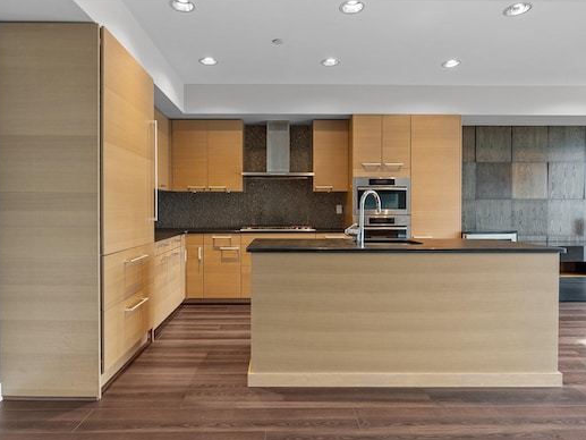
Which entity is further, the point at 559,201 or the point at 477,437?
the point at 559,201

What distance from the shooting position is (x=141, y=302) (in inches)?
120

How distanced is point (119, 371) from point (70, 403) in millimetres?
437

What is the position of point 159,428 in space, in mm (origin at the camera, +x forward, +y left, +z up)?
(2132, 674, -1047)

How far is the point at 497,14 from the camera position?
10.1 ft

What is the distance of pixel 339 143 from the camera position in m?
5.09

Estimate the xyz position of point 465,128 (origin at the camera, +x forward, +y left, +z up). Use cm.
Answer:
(545, -217, 115)

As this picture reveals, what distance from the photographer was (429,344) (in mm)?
2669

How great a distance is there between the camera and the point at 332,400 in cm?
247

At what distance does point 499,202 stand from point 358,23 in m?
3.41

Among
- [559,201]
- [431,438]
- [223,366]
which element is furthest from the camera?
[559,201]

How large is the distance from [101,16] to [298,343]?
2266 millimetres

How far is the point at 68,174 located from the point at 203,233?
2.52 metres

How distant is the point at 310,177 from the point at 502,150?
2.46m

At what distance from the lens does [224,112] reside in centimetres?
473

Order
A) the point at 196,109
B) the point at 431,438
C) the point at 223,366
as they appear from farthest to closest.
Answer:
the point at 196,109 > the point at 223,366 > the point at 431,438

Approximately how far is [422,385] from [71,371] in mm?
2079

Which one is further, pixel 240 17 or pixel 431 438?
pixel 240 17

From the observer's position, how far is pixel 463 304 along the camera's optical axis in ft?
8.72

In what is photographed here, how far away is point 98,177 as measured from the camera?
2.38m

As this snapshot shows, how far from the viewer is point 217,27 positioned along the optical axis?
324 cm

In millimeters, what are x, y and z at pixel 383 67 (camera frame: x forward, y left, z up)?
(4196, -885, 1494)

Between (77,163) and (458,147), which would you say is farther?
(458,147)
